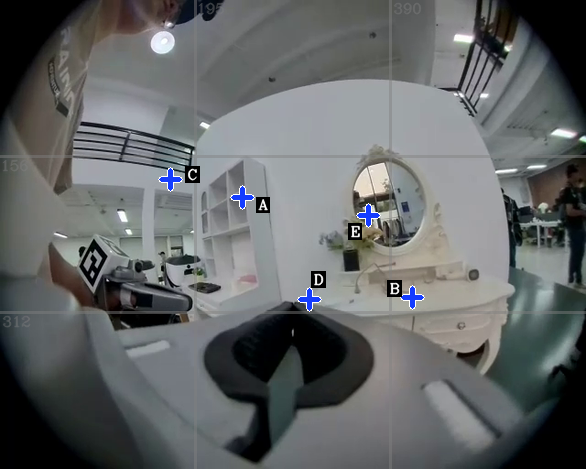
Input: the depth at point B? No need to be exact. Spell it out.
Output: Forty-eight centimetres
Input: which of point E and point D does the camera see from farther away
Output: Point E
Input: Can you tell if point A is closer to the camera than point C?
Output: Yep
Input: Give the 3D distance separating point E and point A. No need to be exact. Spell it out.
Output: One hundred ten centimetres
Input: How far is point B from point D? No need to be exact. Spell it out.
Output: Fifty-two centimetres
